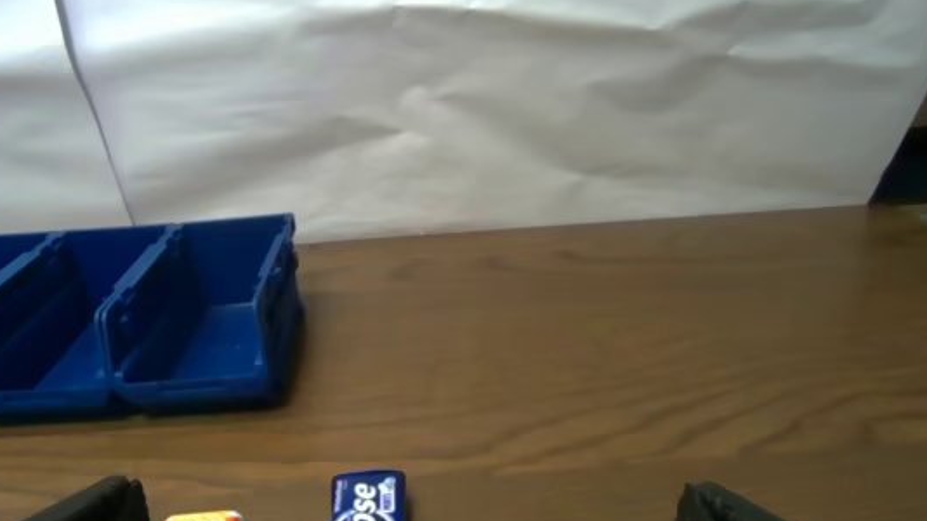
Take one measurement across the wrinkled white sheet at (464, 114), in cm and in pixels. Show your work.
Real span ≈ 80.8 cm
Edge pixels: (101, 114), (912, 114)
Apparent span = 912 − 101 = 811 px
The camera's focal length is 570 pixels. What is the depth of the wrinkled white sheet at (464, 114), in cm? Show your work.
Depth = focal length × real span / apparent span = 570 × 80.8 / 811 = 56.8 cm
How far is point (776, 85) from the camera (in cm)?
55.7
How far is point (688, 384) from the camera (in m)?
0.38
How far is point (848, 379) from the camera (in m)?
0.38
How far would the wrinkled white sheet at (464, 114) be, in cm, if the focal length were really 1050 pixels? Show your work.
Depth = focal length × real span / apparent span = 1050 × 80.8 / 811 = 104.6 cm
